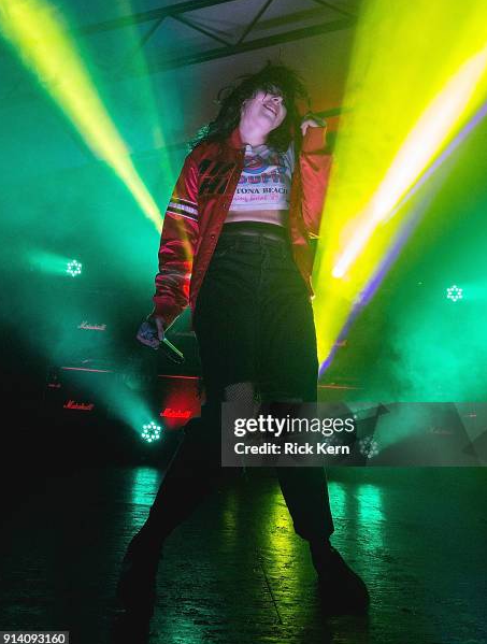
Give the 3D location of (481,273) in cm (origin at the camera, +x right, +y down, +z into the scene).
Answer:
(343, -70, 830)

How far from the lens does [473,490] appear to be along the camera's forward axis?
13.7 feet

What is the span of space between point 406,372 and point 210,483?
627cm

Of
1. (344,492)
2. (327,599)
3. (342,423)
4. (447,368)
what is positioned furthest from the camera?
(447,368)

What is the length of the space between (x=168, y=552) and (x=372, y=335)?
5.94 metres

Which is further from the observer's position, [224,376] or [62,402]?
[62,402]

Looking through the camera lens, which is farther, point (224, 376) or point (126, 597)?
point (224, 376)

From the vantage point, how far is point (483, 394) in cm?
771

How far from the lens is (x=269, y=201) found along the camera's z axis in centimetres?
173

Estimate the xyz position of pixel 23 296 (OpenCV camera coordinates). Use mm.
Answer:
(-2641, -309, 6890)

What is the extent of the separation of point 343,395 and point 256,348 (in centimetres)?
572

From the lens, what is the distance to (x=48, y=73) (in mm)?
5572

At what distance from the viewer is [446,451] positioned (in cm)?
694

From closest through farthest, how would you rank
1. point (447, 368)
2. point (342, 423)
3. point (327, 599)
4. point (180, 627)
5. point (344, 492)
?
point (180, 627) < point (327, 599) < point (344, 492) < point (342, 423) < point (447, 368)

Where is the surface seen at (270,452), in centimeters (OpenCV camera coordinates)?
(8, 37, 165)

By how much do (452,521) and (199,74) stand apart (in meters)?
5.41

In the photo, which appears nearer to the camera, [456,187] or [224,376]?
[224,376]

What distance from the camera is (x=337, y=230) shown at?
6.85 metres

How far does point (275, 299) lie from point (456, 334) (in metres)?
6.73

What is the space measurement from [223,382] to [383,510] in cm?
188

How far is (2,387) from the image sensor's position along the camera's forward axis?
663cm

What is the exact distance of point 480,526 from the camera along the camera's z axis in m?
2.68

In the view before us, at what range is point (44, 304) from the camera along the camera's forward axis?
7046mm
